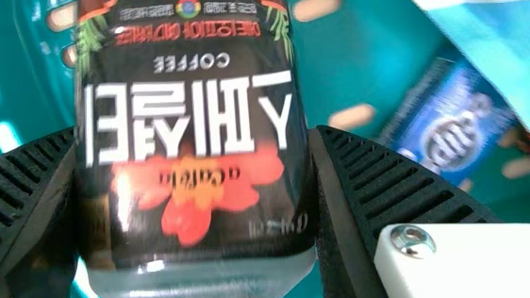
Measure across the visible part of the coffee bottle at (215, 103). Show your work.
Real span: about 5.8 cm
Endpoints: (76, 109), (299, 100)
Apparent span = sqrt((299 - 76)^2 + (109 - 100)^2) = 223 px
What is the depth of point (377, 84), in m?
0.170
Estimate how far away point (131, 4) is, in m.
0.093
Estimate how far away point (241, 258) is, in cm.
8.4
